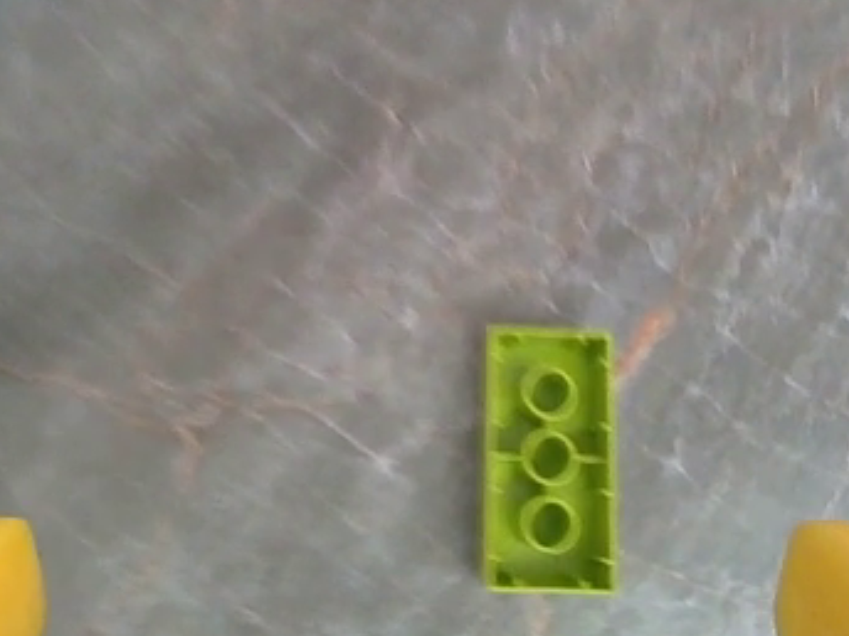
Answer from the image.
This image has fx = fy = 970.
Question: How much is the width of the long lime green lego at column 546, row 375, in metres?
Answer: 0.032 metres

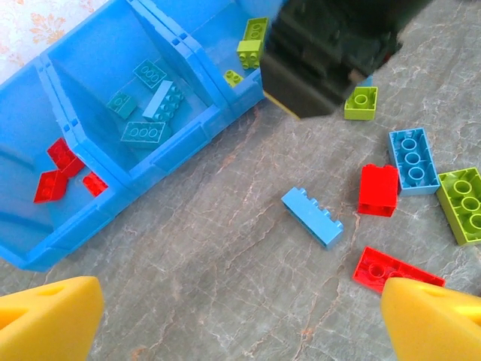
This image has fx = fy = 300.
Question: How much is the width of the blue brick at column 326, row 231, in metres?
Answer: 0.023 metres

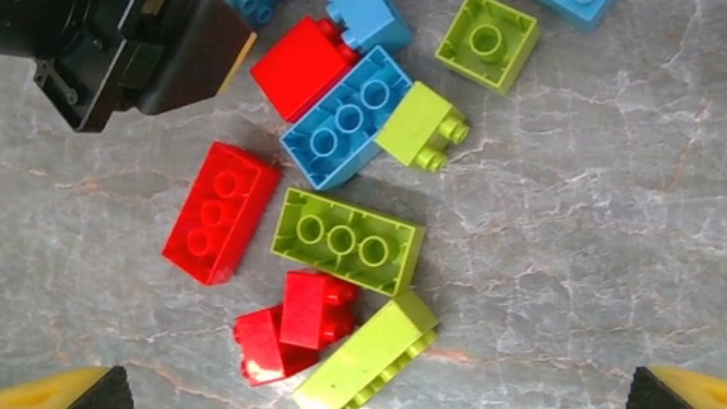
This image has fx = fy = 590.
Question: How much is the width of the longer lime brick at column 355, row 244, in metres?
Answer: 0.032 metres

